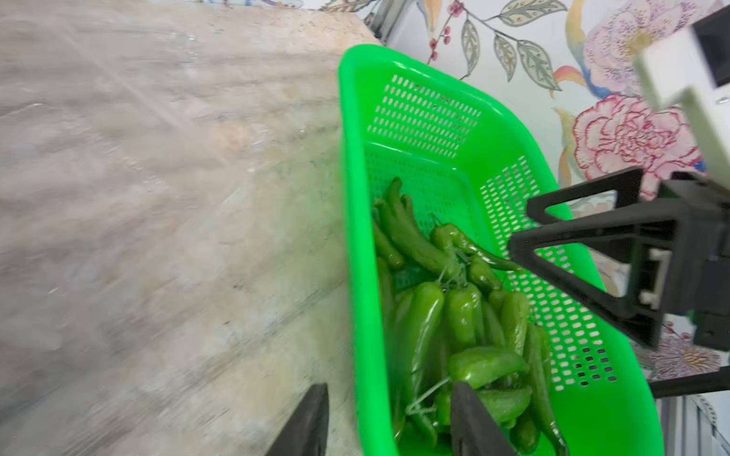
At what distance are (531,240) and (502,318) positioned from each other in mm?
134

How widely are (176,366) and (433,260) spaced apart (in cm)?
19.9

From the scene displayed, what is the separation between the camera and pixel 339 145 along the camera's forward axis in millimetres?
373

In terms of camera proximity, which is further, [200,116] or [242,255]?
[200,116]

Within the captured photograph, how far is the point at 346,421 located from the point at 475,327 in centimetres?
11.7

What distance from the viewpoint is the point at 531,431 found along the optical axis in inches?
9.46

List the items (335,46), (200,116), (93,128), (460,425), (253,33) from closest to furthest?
(460,425) < (93,128) < (200,116) < (253,33) < (335,46)

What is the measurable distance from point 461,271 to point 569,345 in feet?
0.416

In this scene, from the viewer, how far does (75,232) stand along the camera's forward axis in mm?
228

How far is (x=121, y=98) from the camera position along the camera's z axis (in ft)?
0.939

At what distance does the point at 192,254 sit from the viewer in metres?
0.252

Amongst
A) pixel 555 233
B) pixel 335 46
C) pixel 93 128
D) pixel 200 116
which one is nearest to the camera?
pixel 555 233

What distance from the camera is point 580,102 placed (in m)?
0.422

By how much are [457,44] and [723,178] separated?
454 mm

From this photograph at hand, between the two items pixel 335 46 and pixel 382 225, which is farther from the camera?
pixel 335 46

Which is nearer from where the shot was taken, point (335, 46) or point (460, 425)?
point (460, 425)

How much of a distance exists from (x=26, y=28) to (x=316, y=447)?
38.5 centimetres

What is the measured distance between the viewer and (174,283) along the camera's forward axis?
238 mm

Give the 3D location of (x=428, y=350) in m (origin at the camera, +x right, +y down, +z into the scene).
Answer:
(0.045, 0.080, 0.221)

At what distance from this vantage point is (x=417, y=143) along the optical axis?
399 mm

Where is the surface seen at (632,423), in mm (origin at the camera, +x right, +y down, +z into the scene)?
(211, 144, 236)

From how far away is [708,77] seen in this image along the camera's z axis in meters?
0.130

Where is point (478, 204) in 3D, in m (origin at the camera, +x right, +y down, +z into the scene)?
(0.155, -0.031, 0.419)
